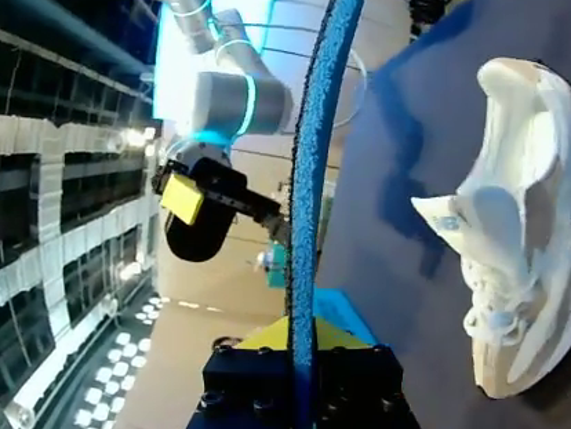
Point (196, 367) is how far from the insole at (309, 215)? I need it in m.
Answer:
2.74
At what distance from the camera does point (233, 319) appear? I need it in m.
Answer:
2.82
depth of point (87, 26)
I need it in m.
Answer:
3.17
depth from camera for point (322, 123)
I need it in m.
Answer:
0.07
